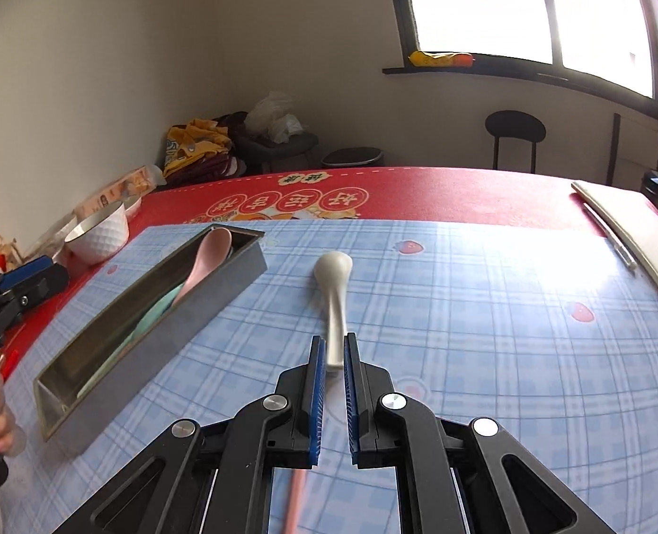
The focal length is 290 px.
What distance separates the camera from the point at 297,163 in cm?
119.4

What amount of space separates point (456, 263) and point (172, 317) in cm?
25.4

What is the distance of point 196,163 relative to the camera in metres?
0.807

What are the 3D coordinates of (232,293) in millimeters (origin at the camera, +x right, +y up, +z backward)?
(-91, -24, -266)

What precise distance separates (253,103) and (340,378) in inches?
52.98

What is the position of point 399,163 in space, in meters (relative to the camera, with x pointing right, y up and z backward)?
(0.293, 0.436, -1.151)

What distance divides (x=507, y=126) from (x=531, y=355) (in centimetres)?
104.0

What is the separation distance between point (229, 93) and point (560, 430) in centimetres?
154.0

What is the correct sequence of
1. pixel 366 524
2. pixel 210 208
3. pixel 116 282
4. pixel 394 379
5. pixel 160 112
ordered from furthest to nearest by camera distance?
1. pixel 160 112
2. pixel 210 208
3. pixel 116 282
4. pixel 394 379
5. pixel 366 524

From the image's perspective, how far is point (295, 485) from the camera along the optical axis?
0.126 m

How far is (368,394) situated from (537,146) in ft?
4.182

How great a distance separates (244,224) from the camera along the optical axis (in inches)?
15.99

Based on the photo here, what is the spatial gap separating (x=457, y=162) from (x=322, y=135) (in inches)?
22.94

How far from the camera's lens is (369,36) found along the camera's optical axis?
87.8 cm

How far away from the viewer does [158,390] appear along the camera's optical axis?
192mm

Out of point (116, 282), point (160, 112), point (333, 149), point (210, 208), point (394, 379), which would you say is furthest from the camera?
point (333, 149)

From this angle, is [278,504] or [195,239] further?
[195,239]

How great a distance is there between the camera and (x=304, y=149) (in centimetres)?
105.8

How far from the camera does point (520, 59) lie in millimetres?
785

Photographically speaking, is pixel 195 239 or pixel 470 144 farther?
pixel 470 144

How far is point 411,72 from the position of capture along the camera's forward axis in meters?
0.912

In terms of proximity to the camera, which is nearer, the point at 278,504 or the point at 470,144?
the point at 278,504

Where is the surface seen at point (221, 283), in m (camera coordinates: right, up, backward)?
(-0.097, -0.014, -0.251)
